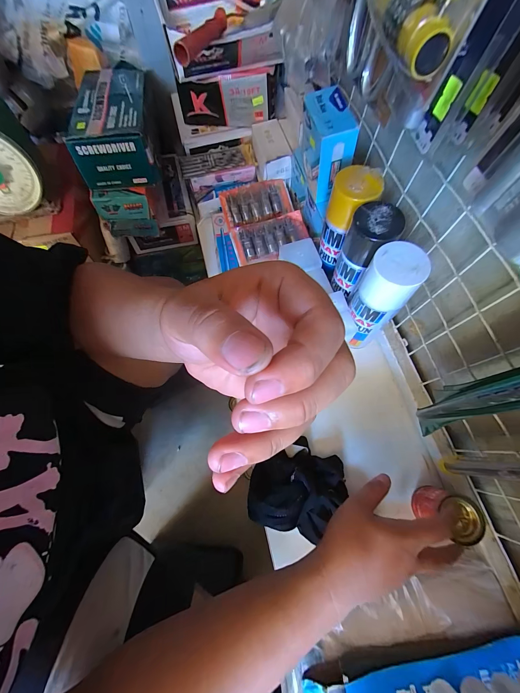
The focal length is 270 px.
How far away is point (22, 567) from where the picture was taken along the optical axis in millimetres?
217

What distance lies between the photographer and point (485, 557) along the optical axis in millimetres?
344

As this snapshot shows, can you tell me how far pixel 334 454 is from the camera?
410 millimetres

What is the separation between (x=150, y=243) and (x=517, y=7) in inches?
23.83

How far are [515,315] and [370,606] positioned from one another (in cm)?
38.0

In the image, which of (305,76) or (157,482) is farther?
(157,482)

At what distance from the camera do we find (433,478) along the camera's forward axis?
1.297 feet

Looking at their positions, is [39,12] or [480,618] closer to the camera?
[480,618]

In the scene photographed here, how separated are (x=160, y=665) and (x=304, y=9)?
758 mm

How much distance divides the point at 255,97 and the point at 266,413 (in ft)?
2.196

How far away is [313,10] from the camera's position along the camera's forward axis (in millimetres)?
360

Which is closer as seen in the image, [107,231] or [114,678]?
[114,678]

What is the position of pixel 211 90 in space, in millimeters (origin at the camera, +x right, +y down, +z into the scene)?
(-92, -493, 510)

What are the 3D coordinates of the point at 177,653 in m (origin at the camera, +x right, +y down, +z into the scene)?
(-0.074, 0.274, 0.236)

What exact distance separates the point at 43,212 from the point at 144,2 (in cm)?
45.8

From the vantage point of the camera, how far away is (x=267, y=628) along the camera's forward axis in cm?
22.8

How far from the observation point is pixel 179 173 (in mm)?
575

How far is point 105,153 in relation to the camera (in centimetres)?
43.6

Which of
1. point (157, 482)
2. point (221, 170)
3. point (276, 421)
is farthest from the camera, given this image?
point (157, 482)

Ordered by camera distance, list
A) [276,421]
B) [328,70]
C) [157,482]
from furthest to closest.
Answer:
[157,482]
[328,70]
[276,421]

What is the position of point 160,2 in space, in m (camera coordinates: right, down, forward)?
(-0.193, -0.669, 0.516)

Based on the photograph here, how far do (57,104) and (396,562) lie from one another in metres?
1.016

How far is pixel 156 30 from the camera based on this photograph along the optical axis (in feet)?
1.854
